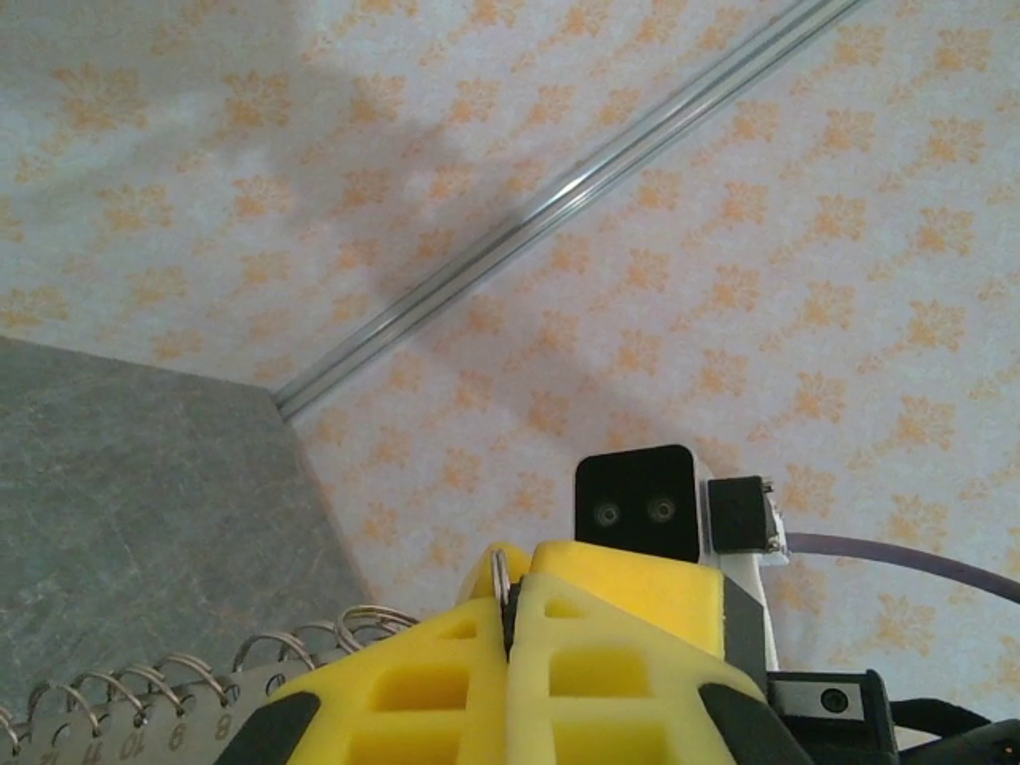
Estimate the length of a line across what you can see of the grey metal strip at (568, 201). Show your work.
Actual size ≈ 4.4 cm
Edges: (554, 182), (577, 213)
Size in the image = √((577 - 554)² + (213 - 182)²) = 39 px
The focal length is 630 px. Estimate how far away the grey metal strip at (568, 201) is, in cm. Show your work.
Distance = focal length × actual size / size in the image = 630 × 4.4 / 39 = 71.1 cm
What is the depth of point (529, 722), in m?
0.057
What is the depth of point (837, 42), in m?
0.667
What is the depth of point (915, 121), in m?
0.630
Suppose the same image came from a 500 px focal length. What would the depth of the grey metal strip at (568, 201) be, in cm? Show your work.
Distance = focal length × actual size / size in the image = 500 × 4.4 / 39 = 56.4 cm
